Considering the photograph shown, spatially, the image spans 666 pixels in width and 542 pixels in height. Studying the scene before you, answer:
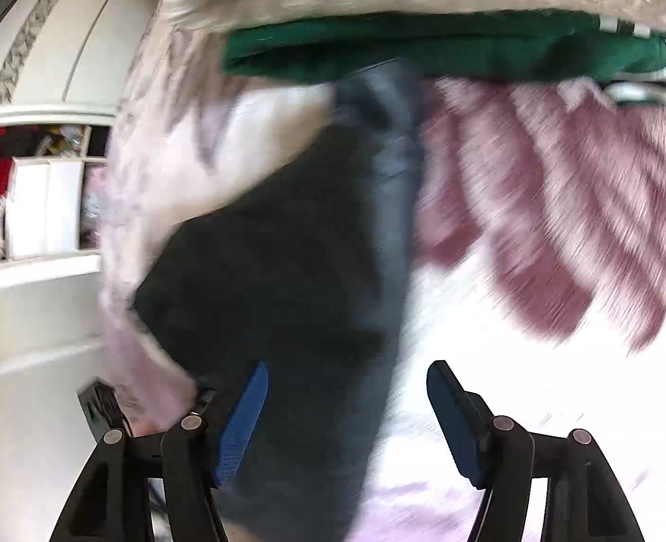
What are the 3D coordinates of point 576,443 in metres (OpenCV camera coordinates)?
(0.070, 0.049, 0.051)

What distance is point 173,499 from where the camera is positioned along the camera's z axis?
42 mm

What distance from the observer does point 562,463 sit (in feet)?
0.158

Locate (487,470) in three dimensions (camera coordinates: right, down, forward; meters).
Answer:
(0.040, 0.052, 0.055)

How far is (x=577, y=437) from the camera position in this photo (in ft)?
0.171

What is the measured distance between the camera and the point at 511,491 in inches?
1.60

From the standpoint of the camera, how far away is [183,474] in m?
0.051

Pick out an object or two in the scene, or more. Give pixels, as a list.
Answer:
- dark jacket (277, 274)
- green garment (442, 53)

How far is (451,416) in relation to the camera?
8.1 cm

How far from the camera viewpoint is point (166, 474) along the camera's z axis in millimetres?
49

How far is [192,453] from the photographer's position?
0.060 metres
